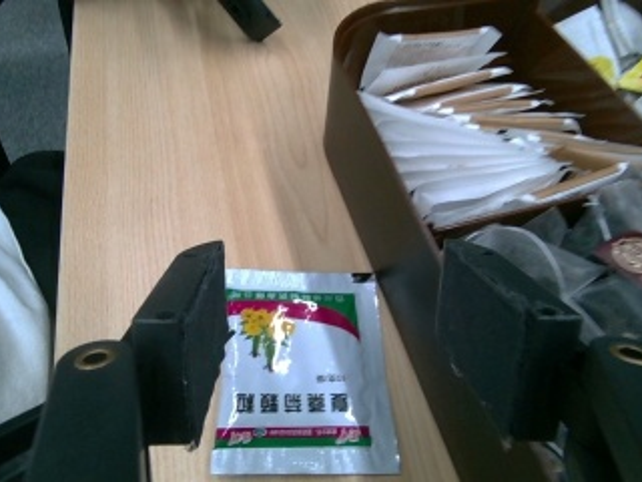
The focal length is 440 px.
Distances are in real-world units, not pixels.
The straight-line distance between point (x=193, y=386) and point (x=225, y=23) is 0.294 m.
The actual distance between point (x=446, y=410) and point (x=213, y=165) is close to 0.162 m.
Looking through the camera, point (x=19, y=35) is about 1.058 m away.
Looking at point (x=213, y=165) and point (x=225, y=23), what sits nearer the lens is point (x=213, y=165).
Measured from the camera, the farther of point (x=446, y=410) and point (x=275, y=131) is point (x=275, y=131).
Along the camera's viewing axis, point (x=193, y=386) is 0.071 m out.
